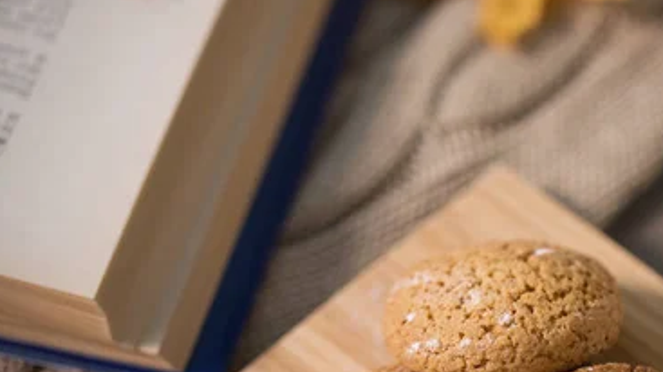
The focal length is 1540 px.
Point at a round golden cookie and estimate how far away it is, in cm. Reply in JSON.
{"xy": [503, 315], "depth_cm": 40.3}
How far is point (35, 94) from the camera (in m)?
0.460
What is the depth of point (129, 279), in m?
0.446
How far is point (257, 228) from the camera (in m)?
0.503
